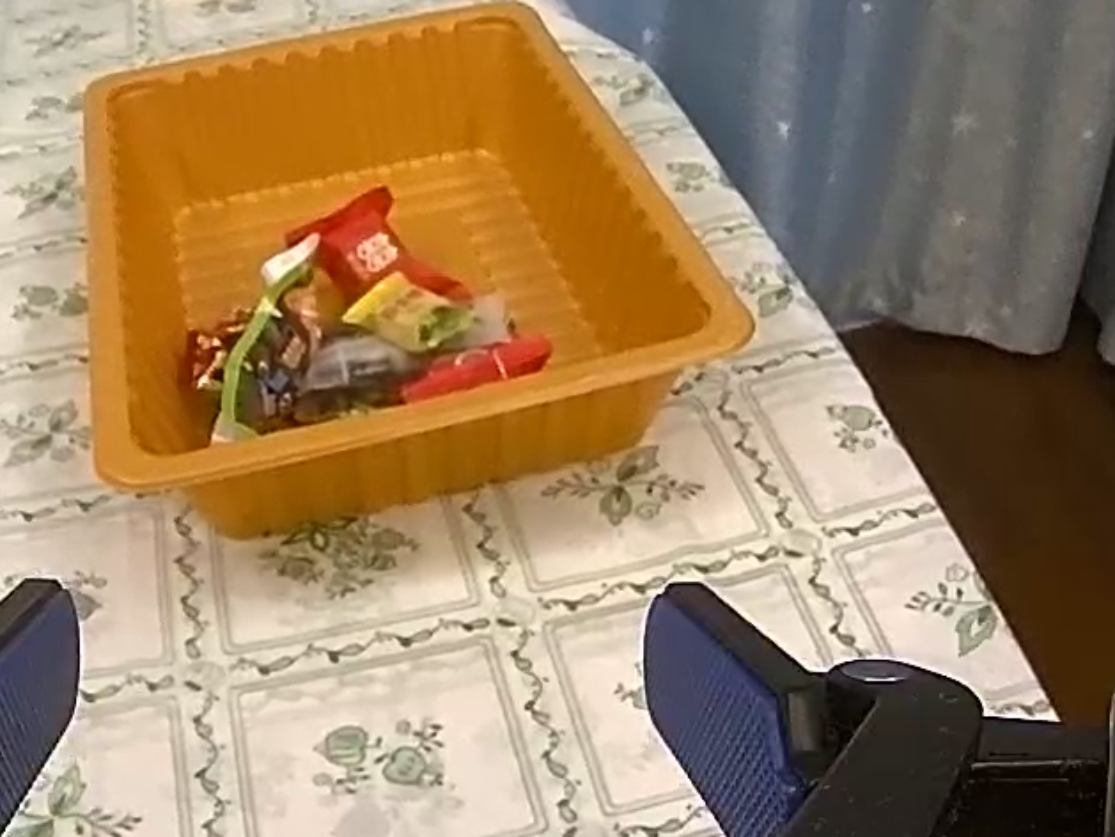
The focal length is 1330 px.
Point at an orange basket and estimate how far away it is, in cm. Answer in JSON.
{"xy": [518, 187], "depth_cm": 61.0}
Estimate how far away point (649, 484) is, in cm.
45.8
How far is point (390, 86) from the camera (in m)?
0.62
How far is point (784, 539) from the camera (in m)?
0.43
